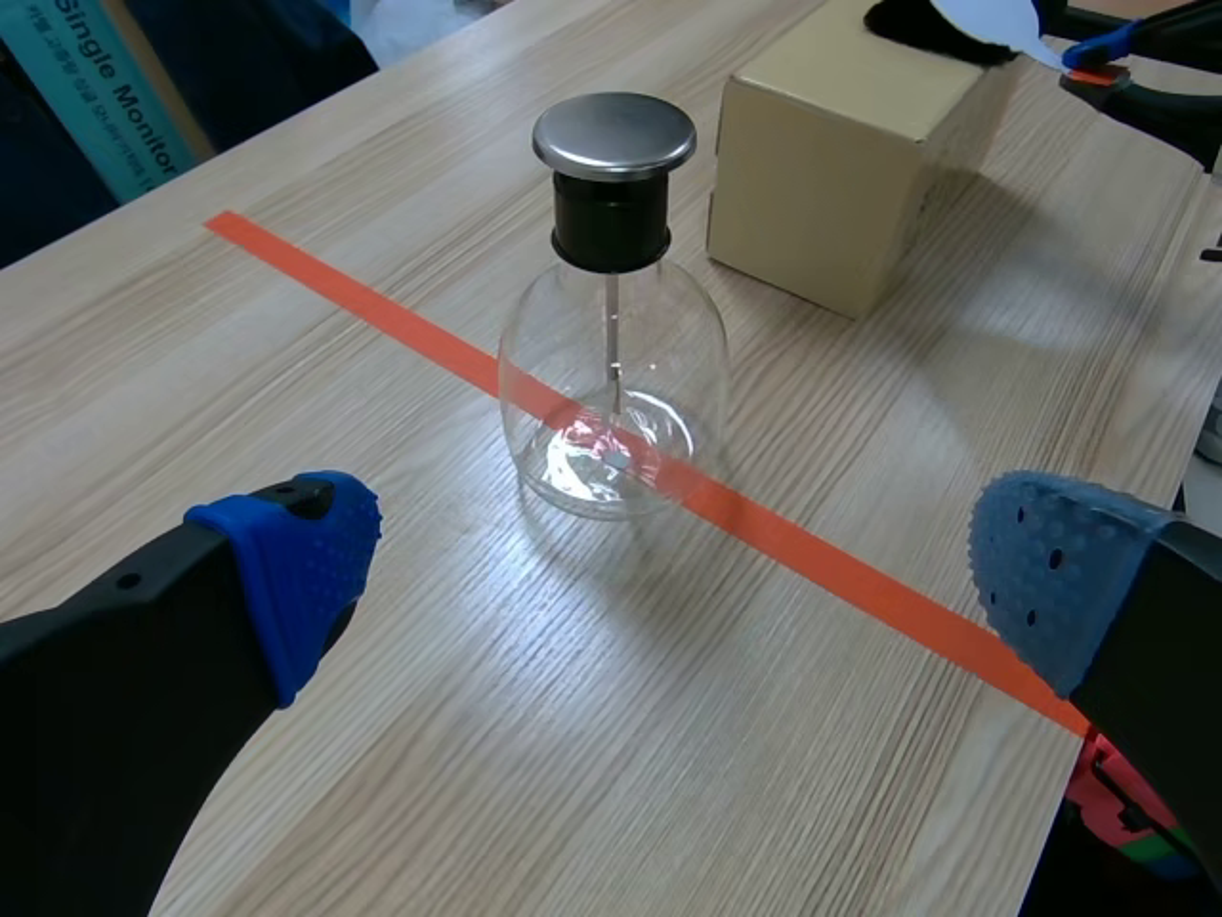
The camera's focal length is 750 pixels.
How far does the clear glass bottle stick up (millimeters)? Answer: About 154 mm.
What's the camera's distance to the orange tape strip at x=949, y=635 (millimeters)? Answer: About 288 mm.
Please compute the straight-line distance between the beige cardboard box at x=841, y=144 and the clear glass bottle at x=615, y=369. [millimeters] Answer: About 165 mm.
